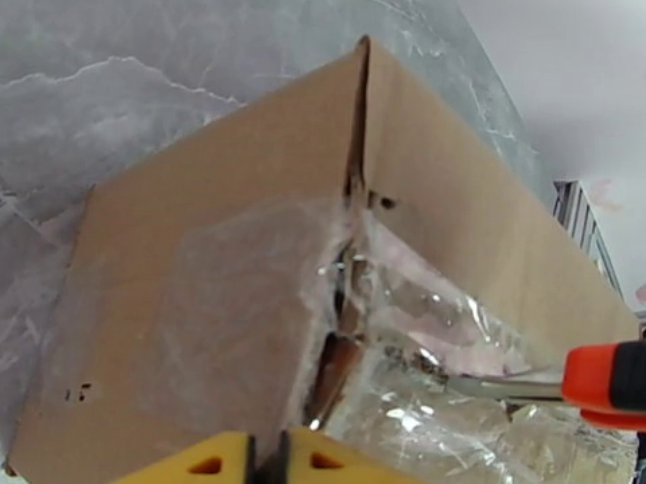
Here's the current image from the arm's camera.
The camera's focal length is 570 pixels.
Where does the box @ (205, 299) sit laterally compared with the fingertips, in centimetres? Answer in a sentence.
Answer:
Relative to the jaws, the side-to-side position of the box @ (205, 299) is 1.7 cm left.
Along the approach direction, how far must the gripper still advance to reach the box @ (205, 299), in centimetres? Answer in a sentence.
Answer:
Along where the gripper points, the separation between its tips and the box @ (205, 299) is 4.3 cm.
